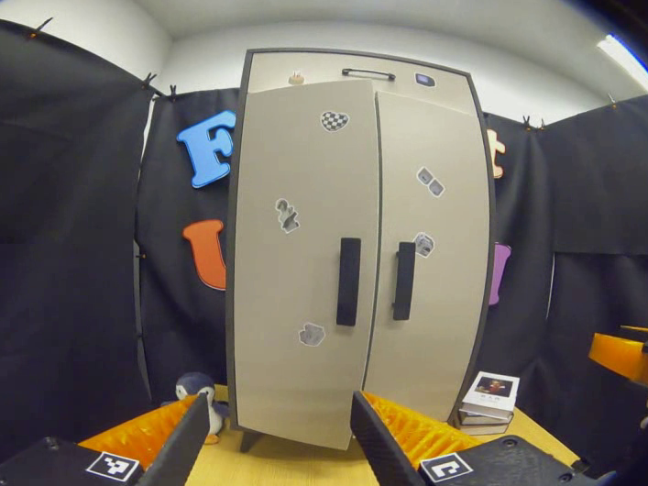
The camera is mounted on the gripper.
Can you tell if the point at (200, 343) is closer to the camera than the point at (341, 216)?
No.
does the point at (192, 256) sit closer to the lens than the shoe cabinet near (358, 257) does
No.
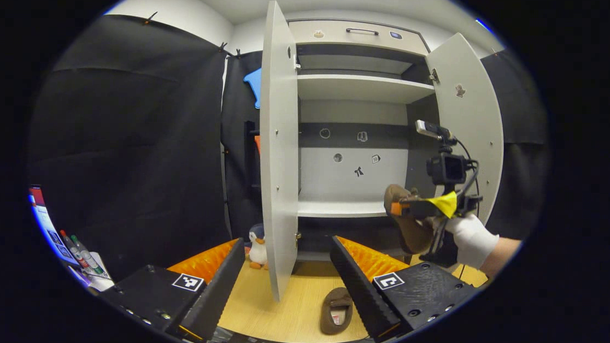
Can you tell if the point at (330, 272) is closer to the camera than the penguin toy near (256, 247)?
Yes.
does the point at (227, 165) sit closer to the lens than the point at (273, 170) does
No.
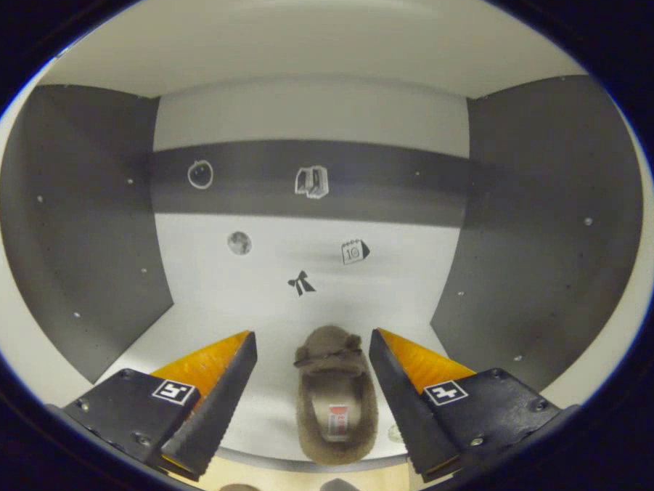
Can you tell if the brown fuzzy shoe near (334, 406) is closer to the camera than the point at (350, 376)?
Yes.
does the point at (321, 168) sit closer to the lens than the point at (225, 356) does
No.
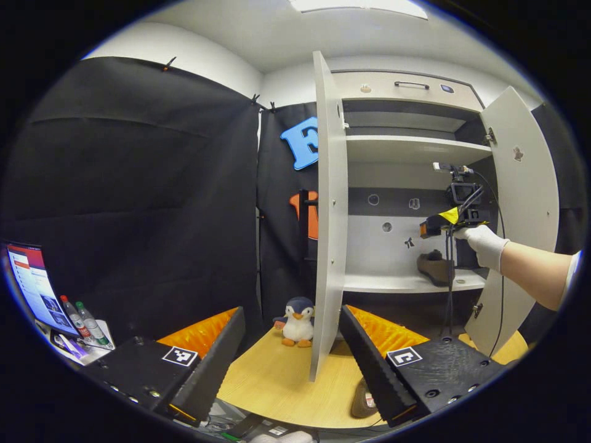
Can you tell if the point at (204, 213) is closer to the camera than the penguin plush near (297, 320)?
No.
does the point at (210, 91) sit closer to the lens than the point at (421, 319) does
No.
